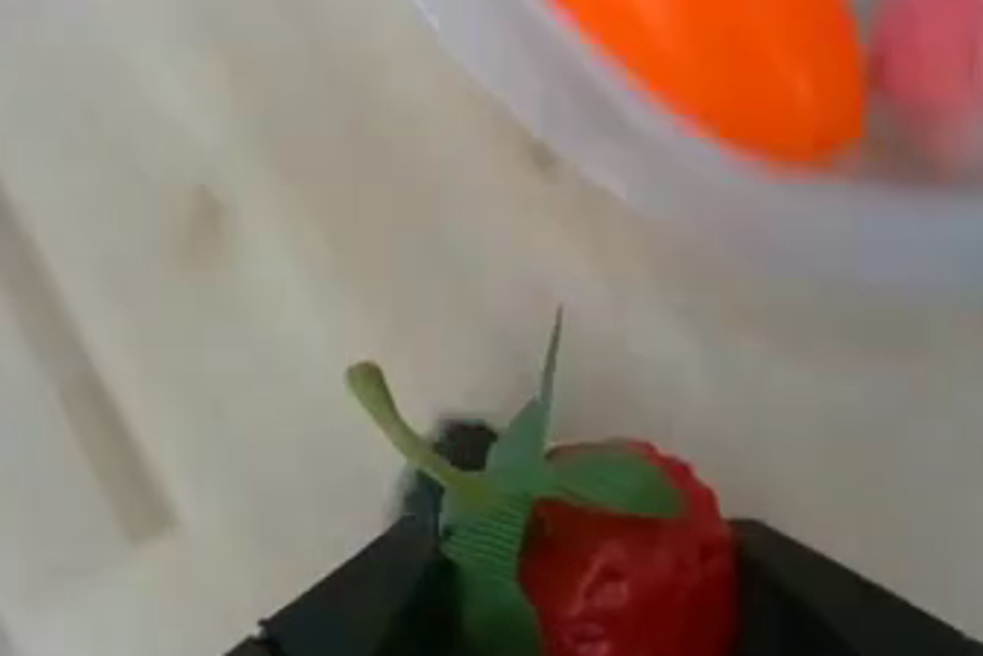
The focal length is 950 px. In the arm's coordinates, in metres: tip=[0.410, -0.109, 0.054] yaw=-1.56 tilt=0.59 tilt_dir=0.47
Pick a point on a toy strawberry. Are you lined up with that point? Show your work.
Toy strawberry: pixel (630, 601)
Where the gripper would land: (581, 557)
Gap right in the picture ≈ 0.007 m
Gap up in the picture ≈ -0.004 m
Picture right, in the arm's axes = (cos(yaw), sin(yaw)) = (cos(-1.56), sin(-1.56)) = (0.011, -1.000)
Picture up, in the arm's axes = (-sin(yaw), cos(yaw)) = (1.000, 0.011)
Move = gap right × picture right + gap up × picture up = 0.007 × (0.011, -1.000) + (-0.004) × (1.000, 0.011) = (-0.004, -0.007) m
Goal = tip + move = (0.410, -0.109) + (-0.004, -0.007) = (0.406, -0.116) m
Length of the move = √((-0.004)² + (-0.007)²) = 0.008 m
Lined up (within 0.02 m)? 0.008 < 0.02, so yes
